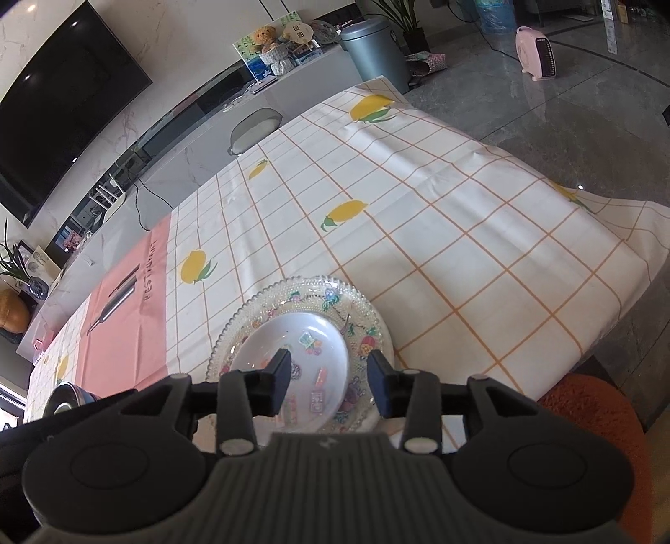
Distance from the white sticker-decorated dish at <293, 339> to the surface at <70, 341>? (Unit: mm) Roughly is fine. -> 600 mm
Depth reading at the white sticker-decorated dish at <293, 339>? (Unit: mm) Roughly is fine. -> 223 mm
Work out whether the surface at <70, 341> or the surface at <115, 123> is the more distant one. -> the surface at <115, 123>
Tell me if the surface at <174, 243> is farther away than the surface at <253, 484>. -> yes
Along the viewing direction, how far away is the surface at <375, 246>? (Unit: mm) Roughly is fine. -> 260 mm
How far would I have to move to get from the surface at <282, 296> to the surface at <115, 123> in a straight line? (Unit: mm) Roughly is fine. -> 1701 mm
Depth check: which is nearer the camera, the surface at <282, 296> or the surface at <573, 347>? -> the surface at <573, 347>
